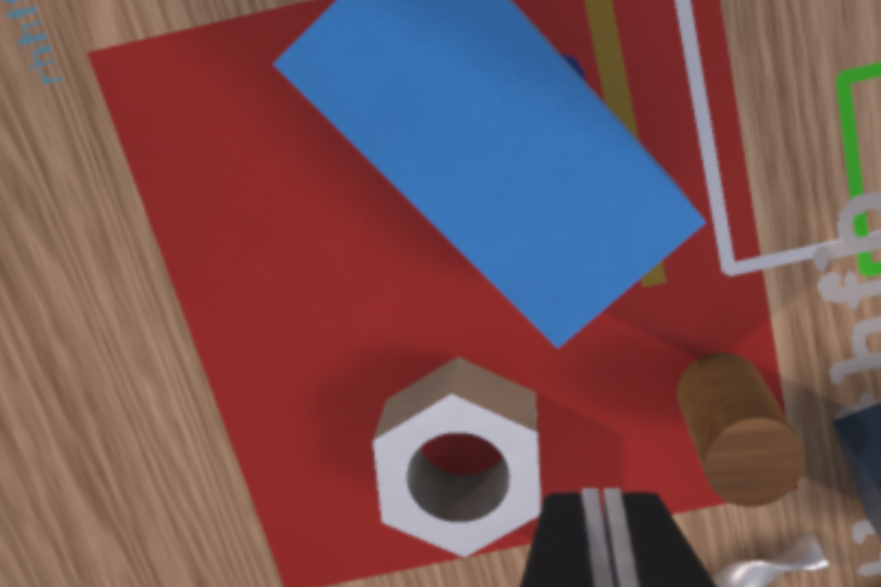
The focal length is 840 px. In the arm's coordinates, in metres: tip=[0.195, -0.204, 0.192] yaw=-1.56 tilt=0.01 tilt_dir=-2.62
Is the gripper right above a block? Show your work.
Block: pixel (489, 132)
Where the gripper would land: (565, 283)
Gap right in the image: about -0.017 m
Gap up in the image: about 0.044 m
Image right, in the arm's axes = (cos(yaw), sin(yaw)) = (cos(-1.56), sin(-1.56)) = (0.011, -1.000)
Image up, in the arm's axes = (-sin(yaw), cos(yaw)) = (1.000, 0.011)
Move = gap right * image right + gap up * image up = -0.017 * (0.011, -1.000) + 0.044 * (1.000, 0.011) = (0.044, 0.017) m
New position = tip + move = (0.195, -0.204) + (0.044, 0.017) = (0.239, -0.187) m
Distance to move = sqrt(0.044^2 + 0.017^2) = 0.047 m
Lined up (within 0.02 m)? 0.047 >= 0.02, so no
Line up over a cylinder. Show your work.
Cylinder: pixel (739, 430)
Where the gripper would land: (565, 283)
Gap right in the image: about 0.037 m
Gap up in the image: about -0.021 m
Image right, in the arm's axes = (cos(yaw), sin(yaw)) = (cos(-1.56), sin(-1.56)) = (0.011, -1.000)
Image up, in the arm's axes = (-sin(yaw), cos(yaw)) = (1.000, 0.011)
Move = gap right * image right + gap up * image up = 0.037 * (0.011, -1.000) + (-0.021) * (1.000, 0.011) = (-0.021, -0.037) m
New position = tip + move = (0.195, -0.204) + (-0.021, -0.037) = (0.174, -0.241) m
Distance to move = sqrt((-0.021)^2 + (-0.037)^2) = 0.043 m
Lined up before moving (within 0.02 m)? 0.043 >= 0.02, so no
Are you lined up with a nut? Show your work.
Nut: pixel (443, 493)
Where the gripper would land: (565, 283)
Gap right in the image: about -0.031 m
Gap up in the image: about -0.053 m
Image right, in the arm's axes = (cos(yaw), sin(yaw)) = (cos(-1.56), sin(-1.56)) = (0.011, -1.000)
Image up, in the arm's axes = (-sin(yaw), cos(yaw)) = (1.000, 0.011)
Move = gap right * image right + gap up * image up = -0.031 * (0.011, -1.000) + (-0.053) * (1.000, 0.011) = (-0.053, 0.030) m
New position = tip + move = (0.195, -0.204) + (-0.053, 0.030) = (0.142, -0.174) m
Distance to move = sqrt((-0.053)^2 + 0.030^2) = 0.061 m
Lined up (within 0.02 m)? 0.061 >= 0.02, so no
